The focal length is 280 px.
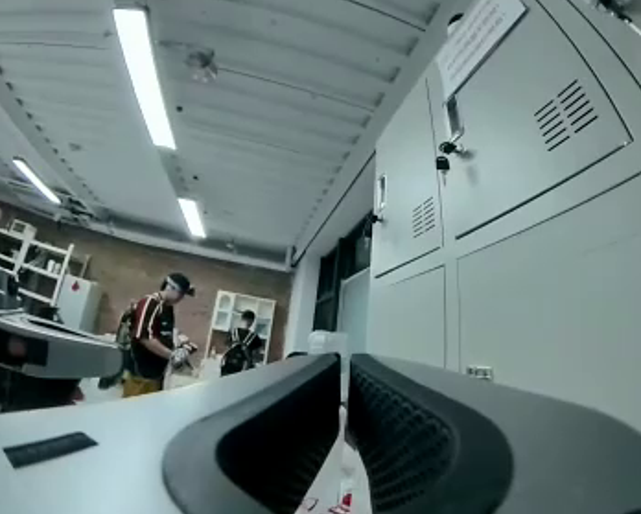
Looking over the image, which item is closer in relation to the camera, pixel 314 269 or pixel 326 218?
pixel 326 218

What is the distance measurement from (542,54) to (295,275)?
4952 millimetres

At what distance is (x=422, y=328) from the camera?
0.44 metres

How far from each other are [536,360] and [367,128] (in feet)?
7.18

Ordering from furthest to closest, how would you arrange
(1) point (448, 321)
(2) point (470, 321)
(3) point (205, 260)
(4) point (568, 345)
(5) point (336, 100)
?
(3) point (205, 260) > (5) point (336, 100) > (1) point (448, 321) > (2) point (470, 321) > (4) point (568, 345)

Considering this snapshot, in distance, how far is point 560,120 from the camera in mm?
216

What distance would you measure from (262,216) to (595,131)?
406.6 cm

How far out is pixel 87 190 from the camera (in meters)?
3.80

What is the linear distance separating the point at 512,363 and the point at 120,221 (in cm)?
592.3

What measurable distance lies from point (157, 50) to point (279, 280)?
13.868 feet

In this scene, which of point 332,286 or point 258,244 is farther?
point 258,244

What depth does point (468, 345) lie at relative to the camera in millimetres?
327

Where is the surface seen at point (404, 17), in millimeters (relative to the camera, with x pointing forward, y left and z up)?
(1194, -459, 1354)

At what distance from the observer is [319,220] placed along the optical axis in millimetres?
3552

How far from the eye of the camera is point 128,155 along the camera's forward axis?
2.83m

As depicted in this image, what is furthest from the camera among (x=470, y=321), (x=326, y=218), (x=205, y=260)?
(x=205, y=260)

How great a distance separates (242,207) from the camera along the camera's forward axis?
3808mm

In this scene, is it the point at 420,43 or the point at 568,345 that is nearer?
the point at 568,345

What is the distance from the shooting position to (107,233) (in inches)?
185.12

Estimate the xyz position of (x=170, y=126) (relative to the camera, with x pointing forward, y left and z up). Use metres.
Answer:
(1.857, 1.162, 0.958)

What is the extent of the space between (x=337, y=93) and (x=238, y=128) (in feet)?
3.25

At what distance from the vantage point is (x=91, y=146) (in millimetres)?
2703

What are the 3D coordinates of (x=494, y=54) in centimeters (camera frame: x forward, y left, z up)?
(31.7, -27.0, 31.2)
